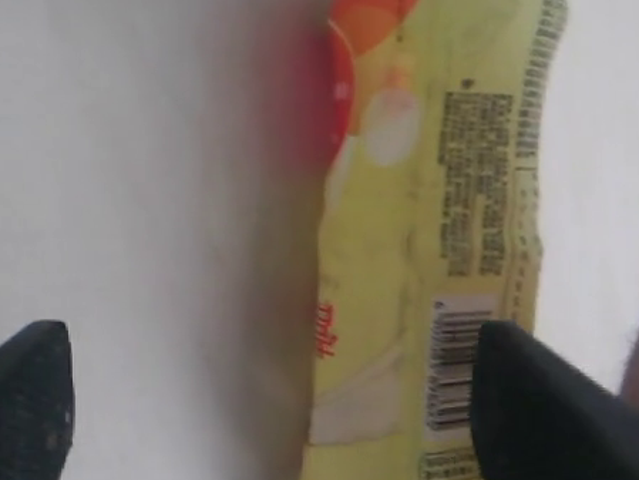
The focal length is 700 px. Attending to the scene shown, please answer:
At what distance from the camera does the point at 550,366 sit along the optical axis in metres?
0.104

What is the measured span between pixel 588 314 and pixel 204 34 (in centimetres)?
26.6

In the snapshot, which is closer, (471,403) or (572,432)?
(572,432)

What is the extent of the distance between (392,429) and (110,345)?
74 millimetres

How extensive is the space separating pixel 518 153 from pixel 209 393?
105 mm

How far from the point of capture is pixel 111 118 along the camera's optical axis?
0.546 ft

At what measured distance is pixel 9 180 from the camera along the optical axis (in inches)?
5.94

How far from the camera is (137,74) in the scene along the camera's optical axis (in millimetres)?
170

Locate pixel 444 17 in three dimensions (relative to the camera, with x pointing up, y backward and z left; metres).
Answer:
(0.054, -0.170, -0.031)

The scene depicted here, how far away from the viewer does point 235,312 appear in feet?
0.663

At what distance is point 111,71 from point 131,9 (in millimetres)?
17

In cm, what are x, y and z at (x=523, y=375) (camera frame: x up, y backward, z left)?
(-1.9, -10.4, -2.8)

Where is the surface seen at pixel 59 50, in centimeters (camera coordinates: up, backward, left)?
(4.3, -15.5, 6.0)

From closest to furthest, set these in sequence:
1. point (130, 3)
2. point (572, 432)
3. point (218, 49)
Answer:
point (572, 432) < point (130, 3) < point (218, 49)

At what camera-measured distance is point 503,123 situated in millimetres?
179

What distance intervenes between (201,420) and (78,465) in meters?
0.036

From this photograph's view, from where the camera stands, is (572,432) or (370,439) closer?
(572,432)

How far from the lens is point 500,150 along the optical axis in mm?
179

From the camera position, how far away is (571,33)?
325mm

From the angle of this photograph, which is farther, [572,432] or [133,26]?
[133,26]

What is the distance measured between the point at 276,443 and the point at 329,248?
0.067 meters

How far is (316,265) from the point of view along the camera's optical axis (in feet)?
0.737

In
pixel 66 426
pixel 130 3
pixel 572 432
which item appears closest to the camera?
pixel 572 432
